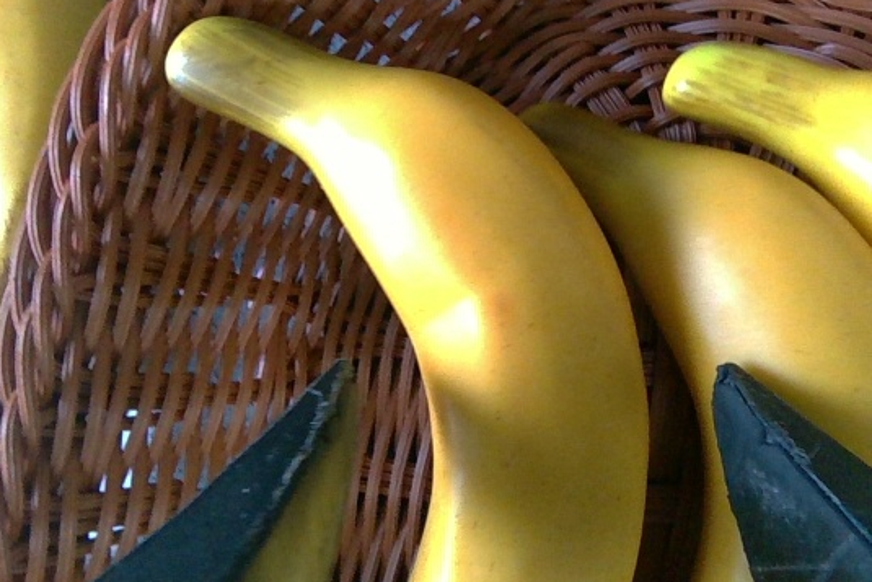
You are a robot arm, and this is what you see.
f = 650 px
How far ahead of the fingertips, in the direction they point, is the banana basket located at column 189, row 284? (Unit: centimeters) 3.5 cm
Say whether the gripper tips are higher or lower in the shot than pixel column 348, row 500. higher
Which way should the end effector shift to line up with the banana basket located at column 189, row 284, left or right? left
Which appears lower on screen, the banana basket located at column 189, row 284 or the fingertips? the fingertips
